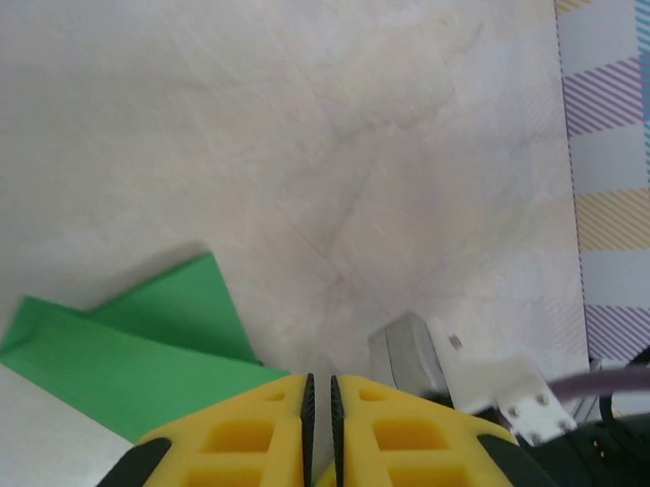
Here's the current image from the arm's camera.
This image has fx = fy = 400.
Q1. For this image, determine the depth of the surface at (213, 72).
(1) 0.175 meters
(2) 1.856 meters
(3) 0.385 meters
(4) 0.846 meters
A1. (1)

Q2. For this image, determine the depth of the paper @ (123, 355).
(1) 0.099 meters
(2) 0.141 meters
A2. (2)

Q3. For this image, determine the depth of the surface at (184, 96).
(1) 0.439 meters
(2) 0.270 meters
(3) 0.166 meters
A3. (3)

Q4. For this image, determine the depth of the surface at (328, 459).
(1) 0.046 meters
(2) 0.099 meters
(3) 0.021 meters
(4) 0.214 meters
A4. (4)

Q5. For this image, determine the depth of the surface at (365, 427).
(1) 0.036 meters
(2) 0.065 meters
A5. (2)

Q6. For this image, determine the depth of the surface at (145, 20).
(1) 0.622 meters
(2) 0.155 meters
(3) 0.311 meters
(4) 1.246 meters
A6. (2)

